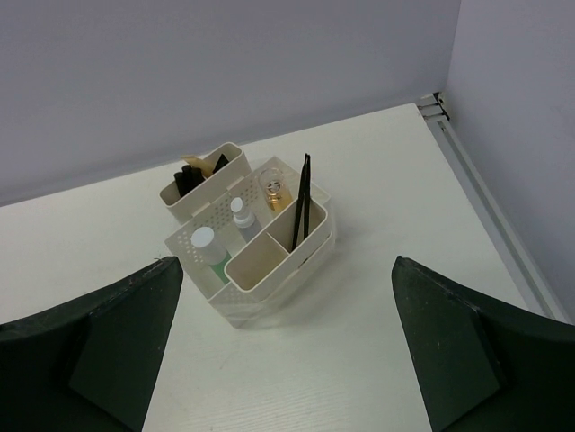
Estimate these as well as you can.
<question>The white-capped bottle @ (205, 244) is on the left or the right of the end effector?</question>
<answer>Left.</answer>
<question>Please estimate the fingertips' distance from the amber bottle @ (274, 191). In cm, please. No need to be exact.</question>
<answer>33 cm.</answer>
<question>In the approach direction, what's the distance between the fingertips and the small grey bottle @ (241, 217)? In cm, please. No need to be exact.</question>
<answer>22 cm.</answer>
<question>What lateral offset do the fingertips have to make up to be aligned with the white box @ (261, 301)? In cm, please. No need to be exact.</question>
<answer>3 cm to the left.</answer>
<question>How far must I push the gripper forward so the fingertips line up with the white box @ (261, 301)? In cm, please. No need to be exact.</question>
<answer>11 cm.</answer>
